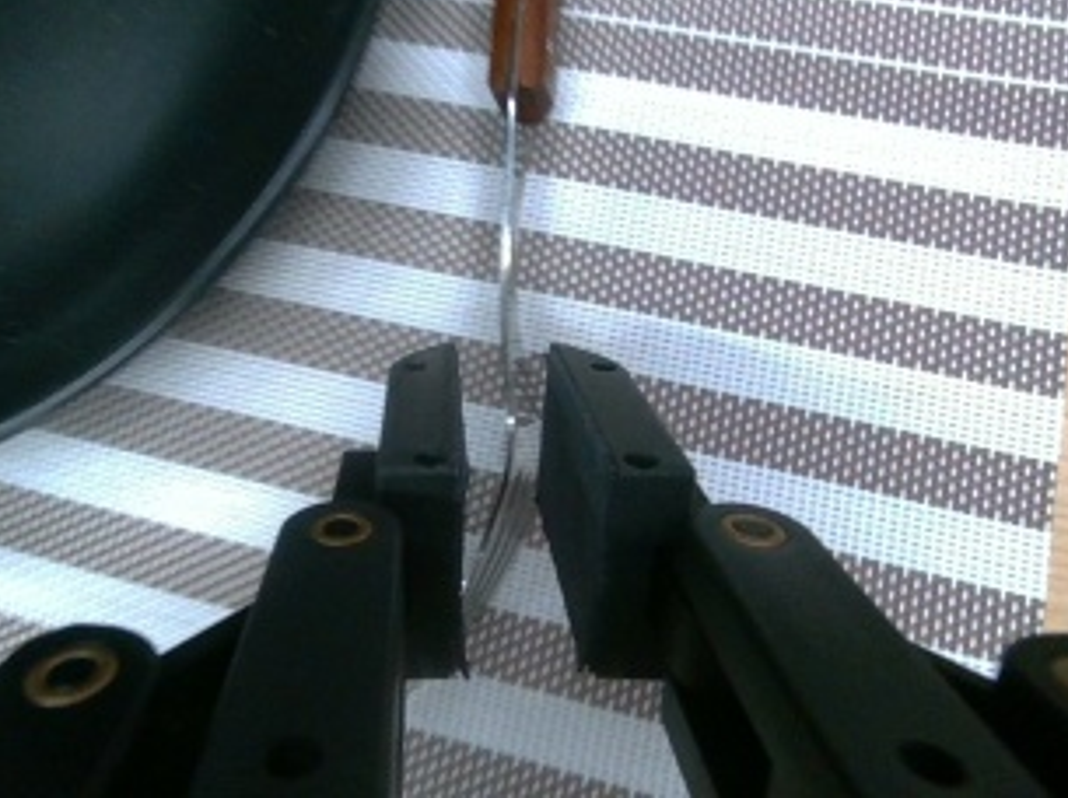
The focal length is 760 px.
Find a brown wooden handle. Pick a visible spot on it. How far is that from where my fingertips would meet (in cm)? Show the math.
Where the fingertips would meet: at (486, 421), depth ≈ 11.2 cm
Brown wooden handle: at (534, 1), depth ≈ 14.0 cm
Ahead = object depth − fingertip depth = 14.0 − 11.2 = 2.8 cm
Right of the fingertips ≈ 1.1 cm
Down from the fingertips ≈ -7.6 cm
Total distance = √(ahead² + right² + down²) = √(2.8² + 1.1² + (-7.6)²) = 8.2 cm
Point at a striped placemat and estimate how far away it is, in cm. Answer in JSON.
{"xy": [807, 190], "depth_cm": 13.9}
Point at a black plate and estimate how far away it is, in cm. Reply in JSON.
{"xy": [1, 138], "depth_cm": 14.7}
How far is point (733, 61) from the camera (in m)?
0.144
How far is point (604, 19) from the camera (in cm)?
14.8
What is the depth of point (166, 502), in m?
0.140
